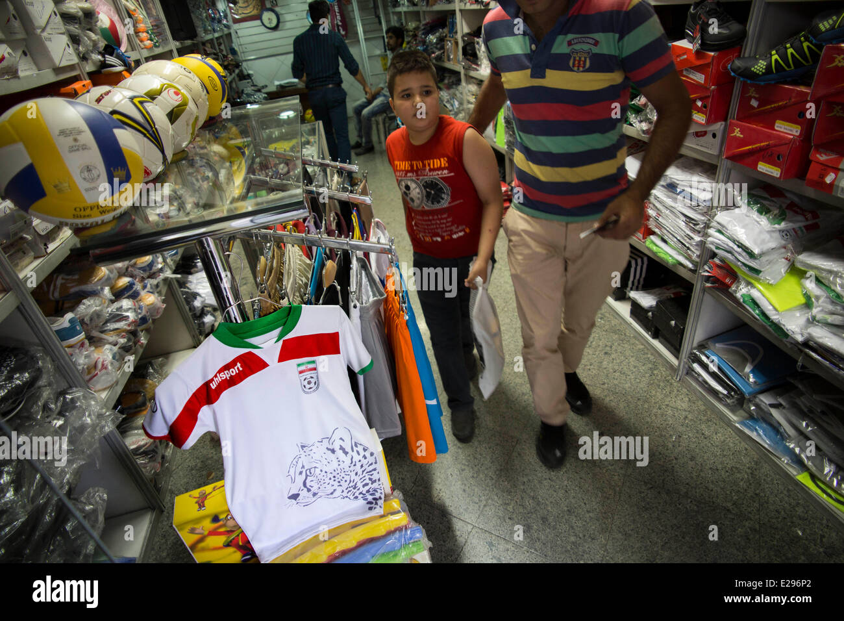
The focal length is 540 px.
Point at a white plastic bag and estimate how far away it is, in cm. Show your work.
Pixel: (486, 334)
Endpoints: (489, 264), (491, 393)
Apparent size = √((491 - 489)² + (393 - 264)²) = 129 px
Actual size ≈ 35.9 cm
Distance from the camera = focal length · actual size / apparent size = 540 · 35.9 / 129 = 150.3 cm
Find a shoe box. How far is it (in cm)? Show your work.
Pixel: (767, 151)
Endpoints: (726, 138), (807, 163)
Apparent size = √((807 - 726)² + (163 - 138)²) = 85 px
Actual size ≈ 22.5 cm
Distance from the camera = focal length · actual size / apparent size = 540 · 22.5 / 85 = 142.9 cm
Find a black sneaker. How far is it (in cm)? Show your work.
Pixel: (779, 62)
Endpoints: (733, 75), (823, 48)
Apparent size = √((823 - 733)² + (75 - 48)²) = 94 px
Actual size ≈ 23.3 cm
Distance from the camera = focal length · actual size / apparent size = 540 · 23.3 / 94 = 133.9 cm
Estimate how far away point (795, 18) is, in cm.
140.3
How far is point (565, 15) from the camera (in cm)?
122.4
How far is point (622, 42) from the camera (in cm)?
120.4
